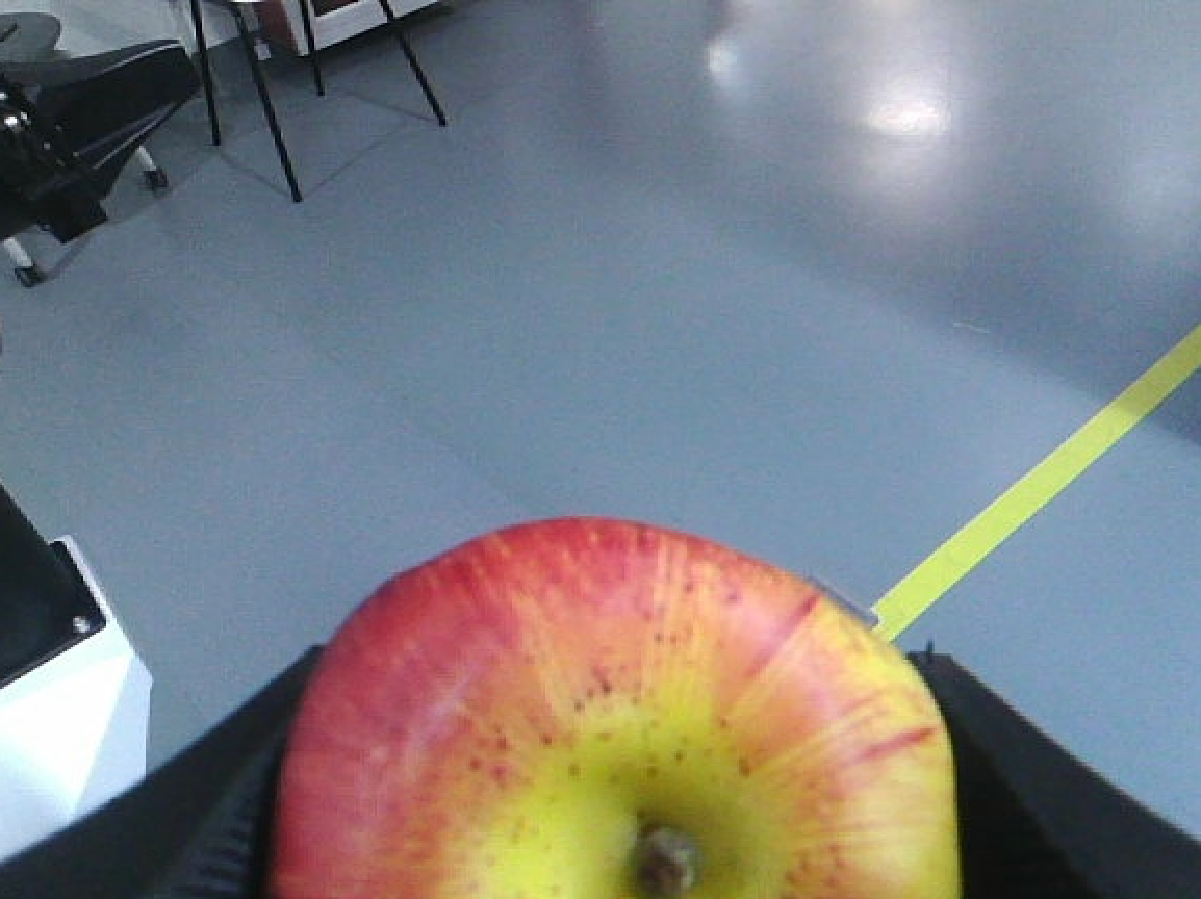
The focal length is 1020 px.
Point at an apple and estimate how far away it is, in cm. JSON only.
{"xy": [602, 760], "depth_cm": 8.9}
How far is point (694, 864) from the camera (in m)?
0.090
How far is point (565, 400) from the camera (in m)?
1.860
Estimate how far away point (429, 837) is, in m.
0.085
